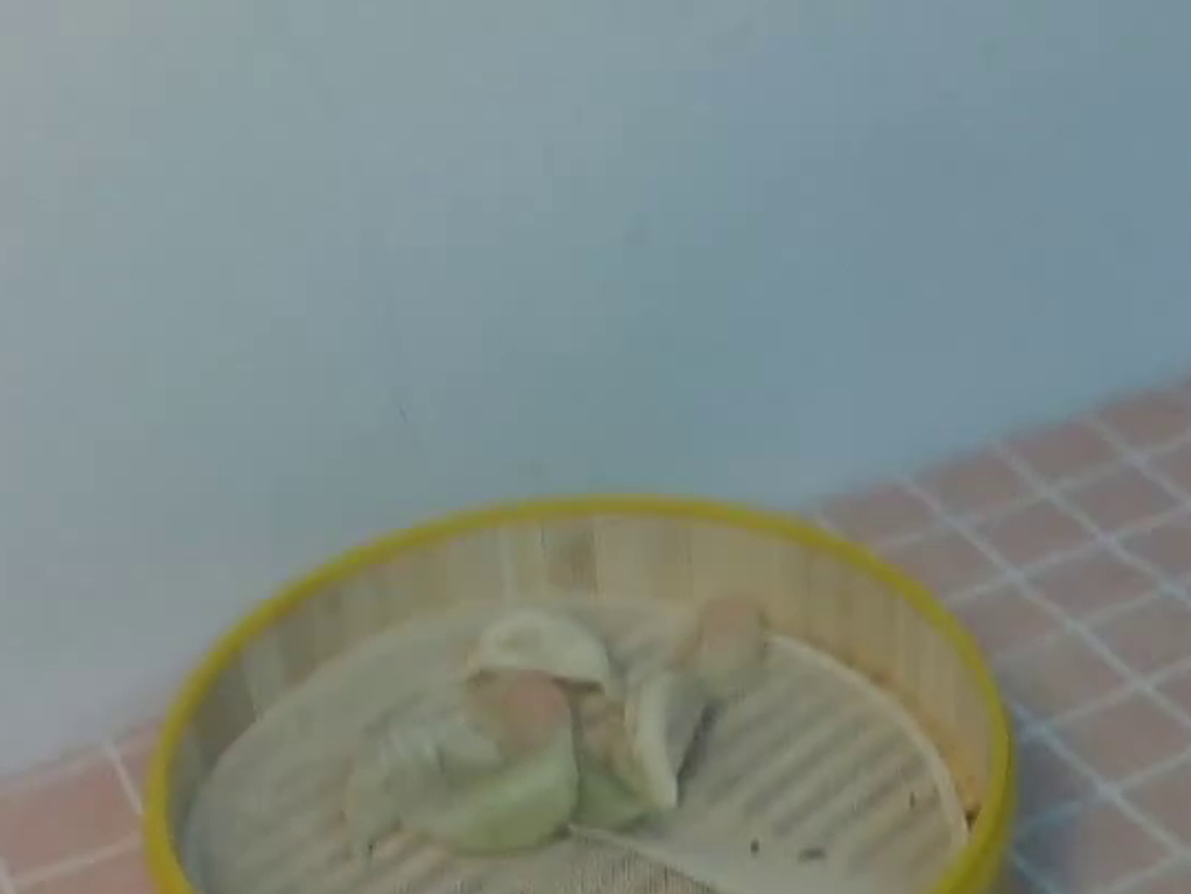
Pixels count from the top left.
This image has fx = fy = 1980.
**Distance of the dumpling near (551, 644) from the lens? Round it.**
about 0.67 m

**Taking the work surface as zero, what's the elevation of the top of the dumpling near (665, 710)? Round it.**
about 0.05 m

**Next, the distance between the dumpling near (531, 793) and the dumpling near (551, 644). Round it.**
about 0.08 m

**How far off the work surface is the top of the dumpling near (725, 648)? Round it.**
about 0.04 m

